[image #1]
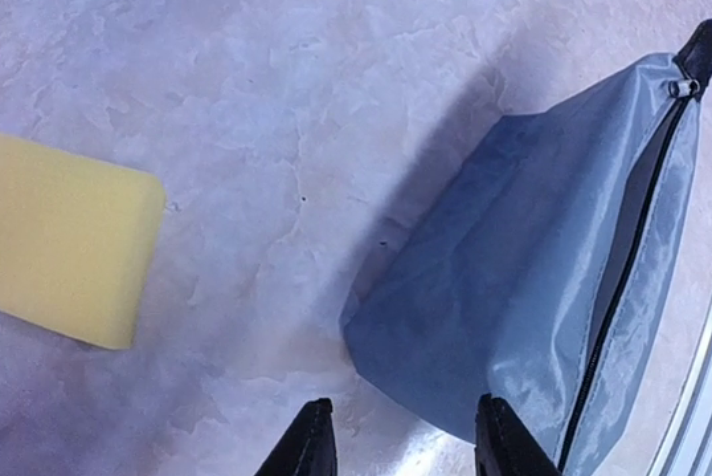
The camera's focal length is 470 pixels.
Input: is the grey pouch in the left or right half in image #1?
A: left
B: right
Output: B
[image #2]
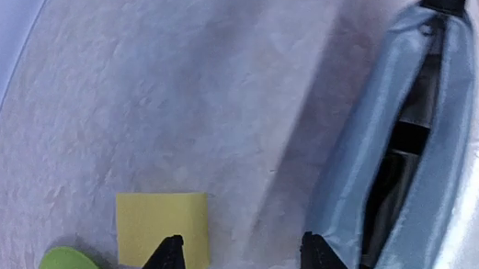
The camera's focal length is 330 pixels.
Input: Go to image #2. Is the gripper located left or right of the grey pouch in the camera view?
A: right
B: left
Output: B
